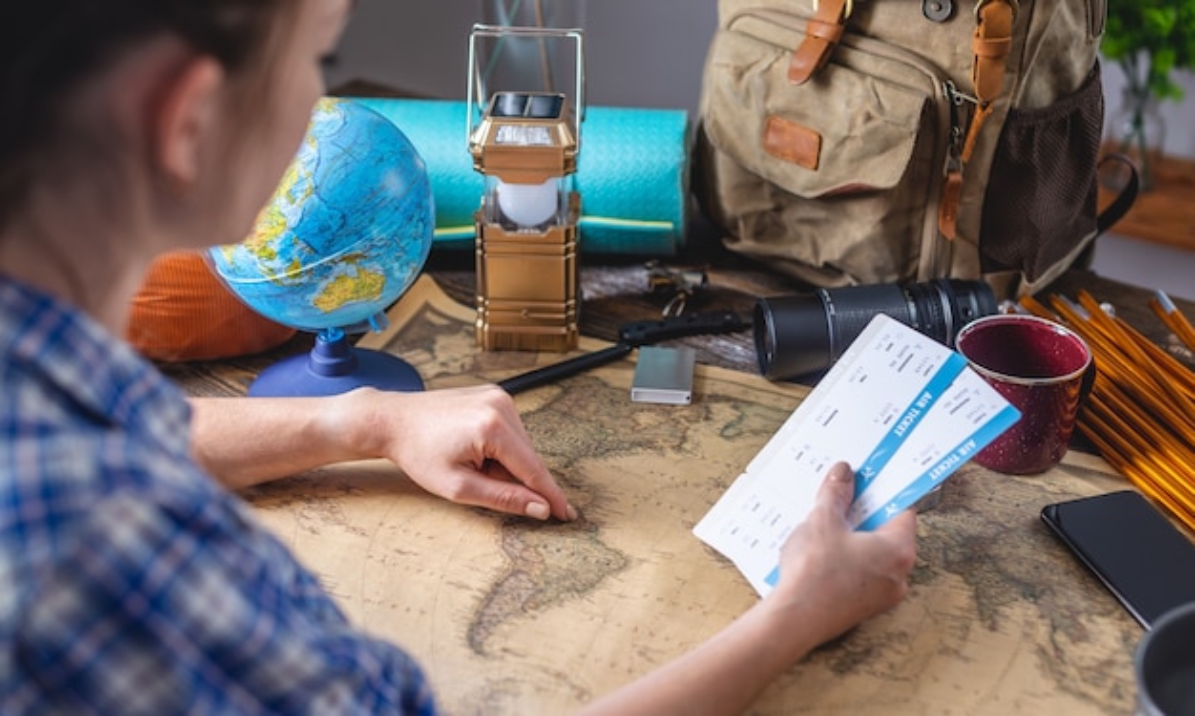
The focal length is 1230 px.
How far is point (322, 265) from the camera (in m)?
0.959
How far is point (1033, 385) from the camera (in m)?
0.944
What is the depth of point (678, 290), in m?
1.219
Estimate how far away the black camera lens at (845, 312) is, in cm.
105.2
